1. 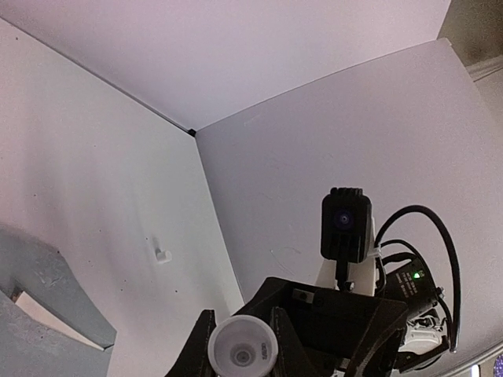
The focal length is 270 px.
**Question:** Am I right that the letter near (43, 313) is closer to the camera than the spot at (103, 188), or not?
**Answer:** Yes

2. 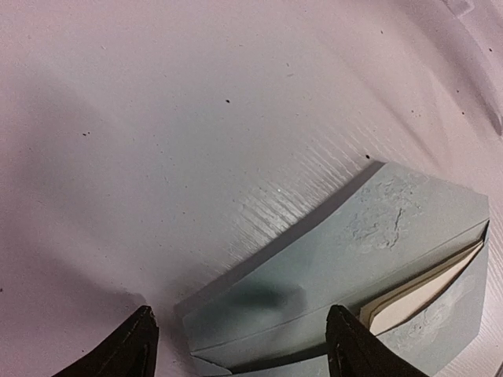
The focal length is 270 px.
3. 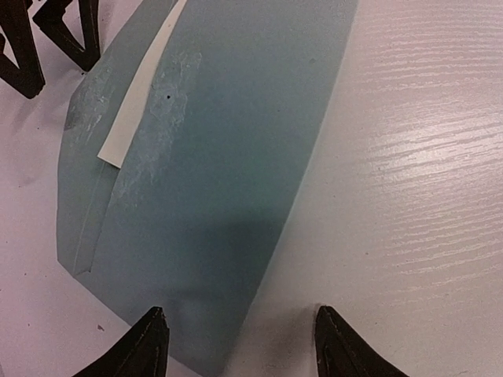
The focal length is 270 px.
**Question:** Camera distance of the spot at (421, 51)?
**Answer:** About 3.4 inches

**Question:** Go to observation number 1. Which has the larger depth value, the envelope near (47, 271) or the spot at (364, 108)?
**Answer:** The spot at (364, 108)

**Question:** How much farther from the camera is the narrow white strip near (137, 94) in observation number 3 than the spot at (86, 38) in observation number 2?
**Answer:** 1.8 inches

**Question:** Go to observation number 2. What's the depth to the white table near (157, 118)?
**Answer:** About 4.0 inches

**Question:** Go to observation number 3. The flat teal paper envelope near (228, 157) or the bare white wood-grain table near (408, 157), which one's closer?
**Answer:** The bare white wood-grain table

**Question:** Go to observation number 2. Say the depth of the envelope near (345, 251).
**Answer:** About 4.6 inches

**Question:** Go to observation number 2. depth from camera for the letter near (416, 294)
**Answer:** About 4.6 inches

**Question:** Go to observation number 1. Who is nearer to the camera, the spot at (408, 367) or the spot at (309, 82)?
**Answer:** The spot at (408, 367)

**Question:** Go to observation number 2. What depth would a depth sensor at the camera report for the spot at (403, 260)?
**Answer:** About 5.0 inches

